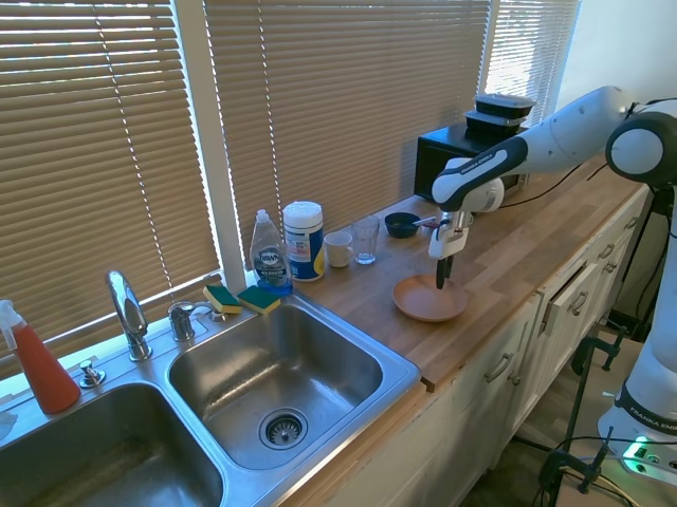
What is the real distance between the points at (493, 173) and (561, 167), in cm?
12.3
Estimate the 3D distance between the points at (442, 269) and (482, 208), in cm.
20.7
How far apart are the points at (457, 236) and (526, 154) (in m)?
0.361
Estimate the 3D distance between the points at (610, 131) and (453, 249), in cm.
48.4
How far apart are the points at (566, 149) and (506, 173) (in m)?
0.119
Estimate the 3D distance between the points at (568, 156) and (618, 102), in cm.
11.7
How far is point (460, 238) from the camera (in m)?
1.169
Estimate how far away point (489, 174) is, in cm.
87.5
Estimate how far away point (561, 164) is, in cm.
81.0
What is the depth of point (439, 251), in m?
1.059
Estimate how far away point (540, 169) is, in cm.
83.5
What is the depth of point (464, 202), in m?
0.966
